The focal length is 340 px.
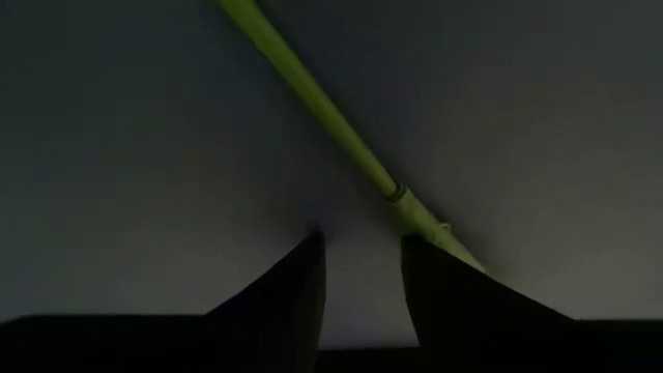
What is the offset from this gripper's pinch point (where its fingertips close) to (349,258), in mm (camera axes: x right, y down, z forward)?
(-5, 4, 1)

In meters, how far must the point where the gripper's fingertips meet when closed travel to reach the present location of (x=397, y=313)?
0.052

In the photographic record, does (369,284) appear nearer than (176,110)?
No

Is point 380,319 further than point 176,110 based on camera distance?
Yes

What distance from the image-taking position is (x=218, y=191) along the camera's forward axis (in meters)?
0.084

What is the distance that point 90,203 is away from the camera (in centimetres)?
8.4

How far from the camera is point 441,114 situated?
0.244ft

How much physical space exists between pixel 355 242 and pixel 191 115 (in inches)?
2.36

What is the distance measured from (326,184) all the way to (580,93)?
61 mm

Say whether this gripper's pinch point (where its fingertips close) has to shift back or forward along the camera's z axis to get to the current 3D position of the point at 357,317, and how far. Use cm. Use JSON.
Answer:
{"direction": "forward", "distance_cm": 3.4}

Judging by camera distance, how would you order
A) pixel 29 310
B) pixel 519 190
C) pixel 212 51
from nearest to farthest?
pixel 212 51 → pixel 519 190 → pixel 29 310

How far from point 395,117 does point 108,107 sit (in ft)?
0.194

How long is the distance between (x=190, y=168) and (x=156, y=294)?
6.3cm

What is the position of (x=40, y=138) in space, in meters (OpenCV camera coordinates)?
(-0.062, -0.010, 0.070)

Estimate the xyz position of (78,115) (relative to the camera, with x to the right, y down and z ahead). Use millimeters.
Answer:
(-52, -15, 68)

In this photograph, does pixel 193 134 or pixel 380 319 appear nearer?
pixel 193 134

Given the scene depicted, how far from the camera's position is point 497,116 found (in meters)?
0.076

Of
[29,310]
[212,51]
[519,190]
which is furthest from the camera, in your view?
[29,310]

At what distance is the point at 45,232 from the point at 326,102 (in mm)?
84

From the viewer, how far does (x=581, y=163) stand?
0.295 ft

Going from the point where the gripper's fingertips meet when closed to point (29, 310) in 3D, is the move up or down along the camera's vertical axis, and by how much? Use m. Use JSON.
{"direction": "down", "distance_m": 0.024}

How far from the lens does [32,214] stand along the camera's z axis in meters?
0.084

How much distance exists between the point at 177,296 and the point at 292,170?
73mm

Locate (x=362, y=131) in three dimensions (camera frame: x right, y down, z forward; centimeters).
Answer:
(0.6, -1.3, 7.6)

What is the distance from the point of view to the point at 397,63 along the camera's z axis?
0.065 metres

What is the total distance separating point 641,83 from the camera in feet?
0.242

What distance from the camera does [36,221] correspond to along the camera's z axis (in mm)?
86
